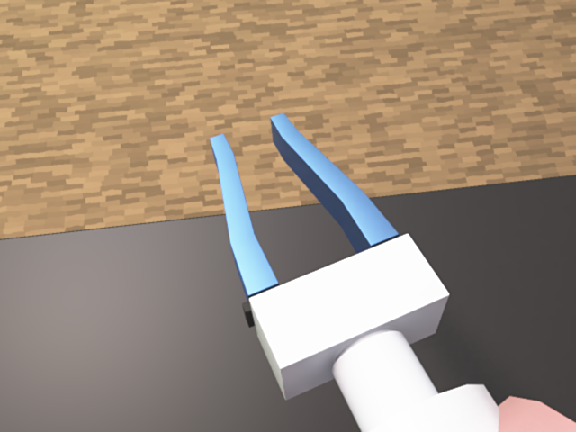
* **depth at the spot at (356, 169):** 144.6 cm
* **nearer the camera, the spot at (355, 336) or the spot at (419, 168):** the spot at (355, 336)
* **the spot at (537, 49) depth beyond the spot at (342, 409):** 109.5 cm
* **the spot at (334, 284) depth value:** 29.4 cm
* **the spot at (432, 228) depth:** 57.9 cm
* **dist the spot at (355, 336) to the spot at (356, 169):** 119.0 cm
